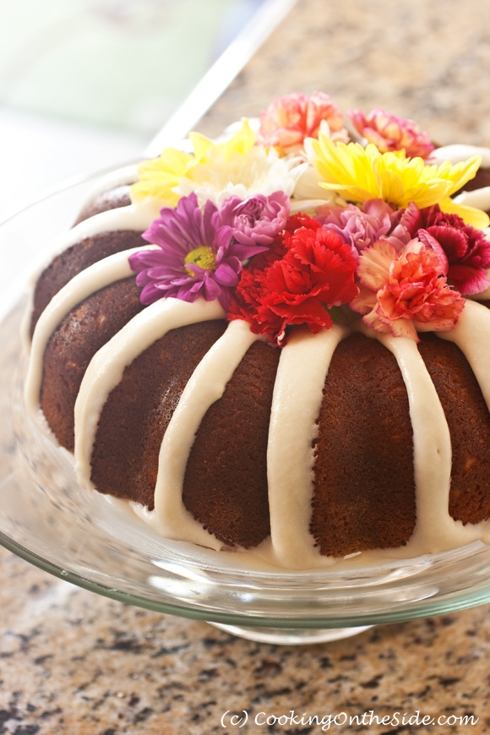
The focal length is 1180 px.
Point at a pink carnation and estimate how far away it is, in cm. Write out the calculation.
Pixel: (405, 291)
Endpoints: (358, 266), (458, 318)
Apparent size = sqrt((458 - 358)**2 + (318 - 266)**2) = 113 px
True size ~ 4.7 cm
Depth = focal length * true size / apparent size = 1180 * 4.7 / 113 = 49.1 cm
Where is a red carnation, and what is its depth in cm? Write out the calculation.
Pixel: (297, 281)
Endpoints: (250, 322), (343, 242)
Apparent size = sqrt((343 - 250)**2 + (322 - 242)**2) = 123 px
True size ~ 5.1 cm
Depth = focal length * true size / apparent size = 1180 * 5.1 / 123 = 48.9 cm
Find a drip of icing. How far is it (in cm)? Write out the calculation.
Pixel: (296, 442)
Endpoints: (285, 565), (306, 329)
Apparent size = sqrt((306 - 285)**2 + (565 - 329)**2) = 237 px
True size ~ 9.9 cm
Depth = focal length * true size / apparent size = 1180 * 9.9 / 237 = 49.3 cm
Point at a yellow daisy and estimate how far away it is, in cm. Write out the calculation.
Pixel: (184, 164)
Endpoints: (131, 193), (252, 130)
Apparent size = sqrt((252 - 131)**2 + (193 - 130)**2) = 136 px
True size ~ 6.3 cm
Depth = focal length * true size / apparent size = 1180 * 6.3 / 136 = 54.7 cm
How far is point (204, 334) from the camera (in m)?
0.517
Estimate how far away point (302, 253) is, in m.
0.492
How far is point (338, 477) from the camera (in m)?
0.495
